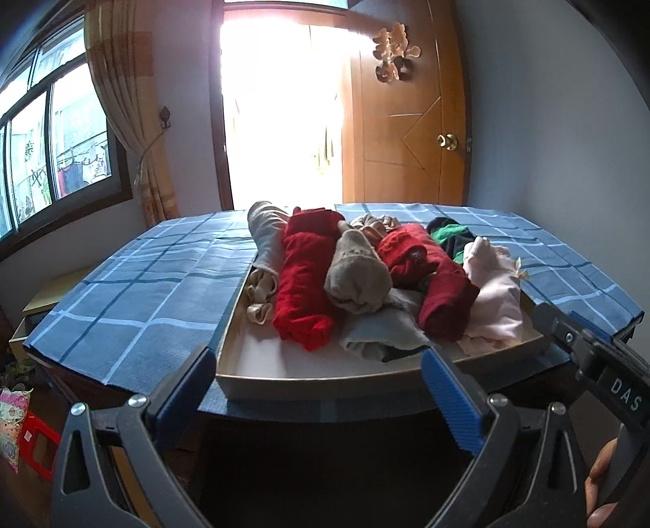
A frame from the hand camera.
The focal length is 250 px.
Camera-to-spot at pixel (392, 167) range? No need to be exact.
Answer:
114 cm
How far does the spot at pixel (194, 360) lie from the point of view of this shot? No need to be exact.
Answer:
9 cm
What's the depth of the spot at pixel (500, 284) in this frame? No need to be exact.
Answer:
21 cm
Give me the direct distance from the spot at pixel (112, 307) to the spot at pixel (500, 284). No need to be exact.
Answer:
51 cm
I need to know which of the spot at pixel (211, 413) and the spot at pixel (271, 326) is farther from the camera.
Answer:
The spot at pixel (271, 326)
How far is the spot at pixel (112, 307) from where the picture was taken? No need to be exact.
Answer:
28 cm
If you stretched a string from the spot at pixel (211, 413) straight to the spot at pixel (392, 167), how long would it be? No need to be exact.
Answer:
126 cm
